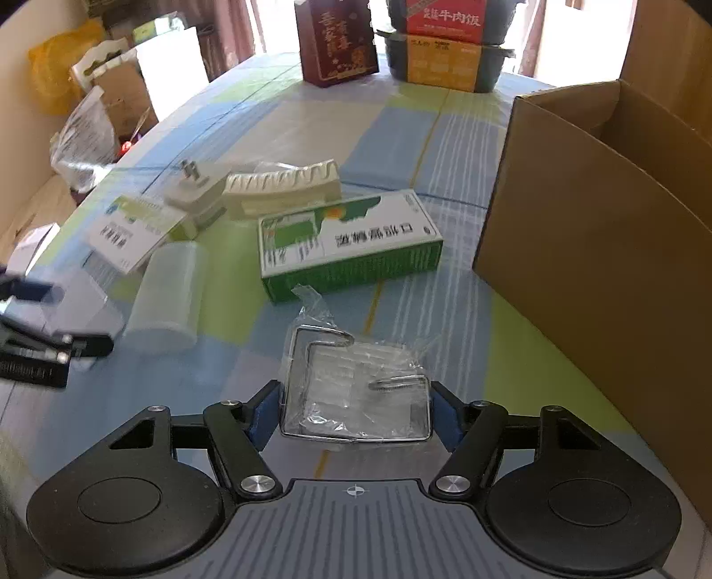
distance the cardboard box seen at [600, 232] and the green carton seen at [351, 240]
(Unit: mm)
140 millimetres

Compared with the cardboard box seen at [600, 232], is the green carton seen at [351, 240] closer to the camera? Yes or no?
No

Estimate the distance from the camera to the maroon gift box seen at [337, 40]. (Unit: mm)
355 millimetres

